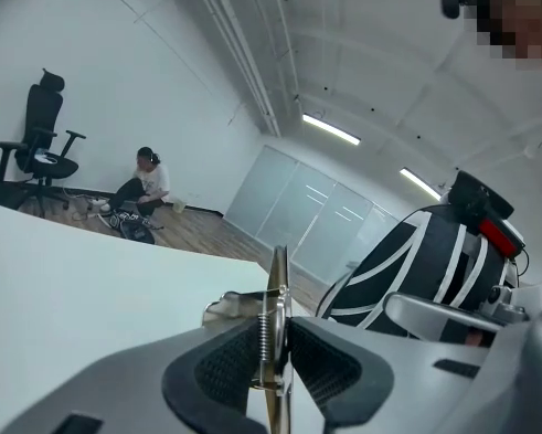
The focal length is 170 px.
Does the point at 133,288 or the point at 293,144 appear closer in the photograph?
the point at 133,288

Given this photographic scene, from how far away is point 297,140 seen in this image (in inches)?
185.34

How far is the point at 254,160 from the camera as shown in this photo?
4936mm

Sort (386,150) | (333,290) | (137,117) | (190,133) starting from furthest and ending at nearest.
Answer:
1. (386,150)
2. (190,133)
3. (137,117)
4. (333,290)

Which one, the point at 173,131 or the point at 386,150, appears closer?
the point at 173,131

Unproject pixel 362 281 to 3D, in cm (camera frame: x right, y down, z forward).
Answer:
(16.5, 11.2, 26.1)

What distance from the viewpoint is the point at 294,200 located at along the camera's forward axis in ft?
14.566

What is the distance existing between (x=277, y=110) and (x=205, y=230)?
3609mm

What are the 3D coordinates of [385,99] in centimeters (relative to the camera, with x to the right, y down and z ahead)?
(220.7, -237.4, 259.6)

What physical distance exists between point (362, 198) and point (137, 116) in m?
4.796

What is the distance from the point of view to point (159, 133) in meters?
2.188

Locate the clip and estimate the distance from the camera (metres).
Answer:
[275,336], 0.091 metres

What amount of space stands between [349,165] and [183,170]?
13.159ft

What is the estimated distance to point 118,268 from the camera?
216 mm

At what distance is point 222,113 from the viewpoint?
10.070ft

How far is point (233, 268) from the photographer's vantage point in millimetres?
466

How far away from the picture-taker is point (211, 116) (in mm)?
2892

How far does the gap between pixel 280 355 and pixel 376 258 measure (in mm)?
256
